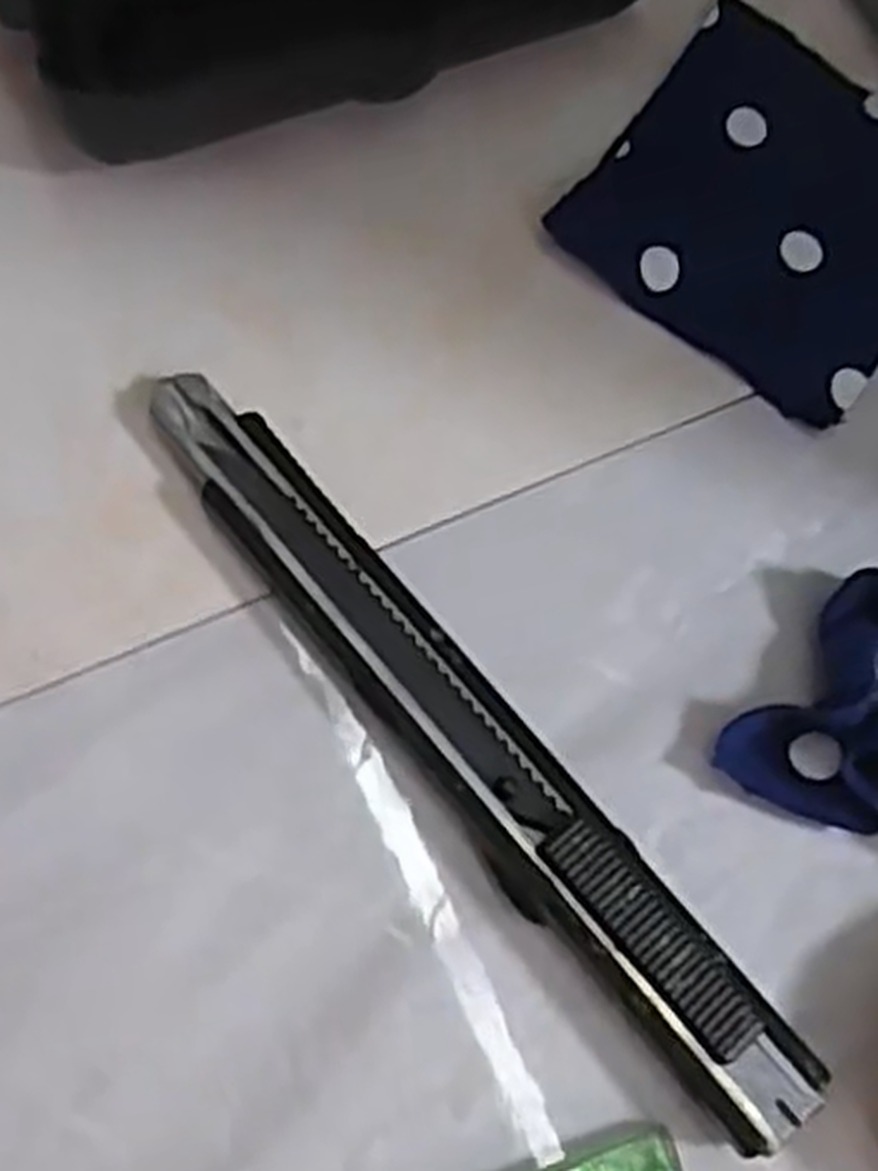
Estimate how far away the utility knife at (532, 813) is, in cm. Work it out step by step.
Edges: (152, 389), (798, 1128)
Physical size across the view ~ 13.9 cm
Size in the image = sqrt((798 - 152)**2 + (1128 - 389)**2) = 982 px
Focal length ~ 1280 px
Distance from the camera = focal length * physical size / size in the image = 1280 * 13.9 / 982 = 18.1 cm
